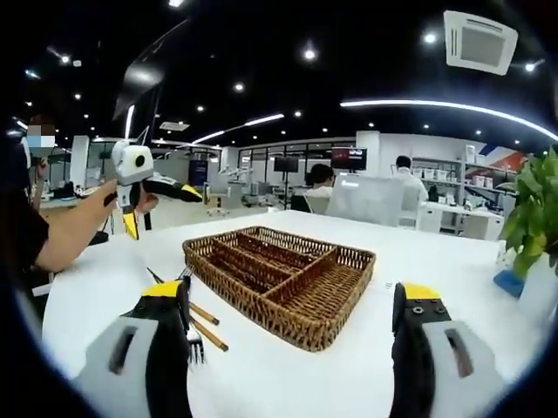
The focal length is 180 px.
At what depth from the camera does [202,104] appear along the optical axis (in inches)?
144.23

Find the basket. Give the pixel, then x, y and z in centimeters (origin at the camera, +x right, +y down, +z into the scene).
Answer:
(289, 329), at (0.1, 15.1, 18.1)

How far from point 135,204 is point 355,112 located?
15.387ft

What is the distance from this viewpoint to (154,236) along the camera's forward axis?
48.8 cm

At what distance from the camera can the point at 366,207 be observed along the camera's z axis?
0.98 m

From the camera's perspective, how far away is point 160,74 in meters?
2.15

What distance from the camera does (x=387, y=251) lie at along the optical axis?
1.654ft

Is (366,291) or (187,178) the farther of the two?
(187,178)

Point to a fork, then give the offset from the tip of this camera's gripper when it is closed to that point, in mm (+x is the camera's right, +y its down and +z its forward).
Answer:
(193,338), offset (-132, 119, 37)

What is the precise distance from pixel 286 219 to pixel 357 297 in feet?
2.27

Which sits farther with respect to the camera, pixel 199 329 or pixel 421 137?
pixel 421 137

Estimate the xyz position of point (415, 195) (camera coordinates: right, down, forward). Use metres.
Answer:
(1.445, -0.080, 1.739)

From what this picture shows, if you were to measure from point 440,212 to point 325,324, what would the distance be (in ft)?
8.94

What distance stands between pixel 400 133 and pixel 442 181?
5.707 feet

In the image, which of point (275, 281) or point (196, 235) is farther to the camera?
point (196, 235)

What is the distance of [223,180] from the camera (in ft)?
14.54

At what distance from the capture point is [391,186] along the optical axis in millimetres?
913

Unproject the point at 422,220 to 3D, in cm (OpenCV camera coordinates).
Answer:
(179.4, 24.4, 198.7)

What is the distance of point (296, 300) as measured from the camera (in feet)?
0.88
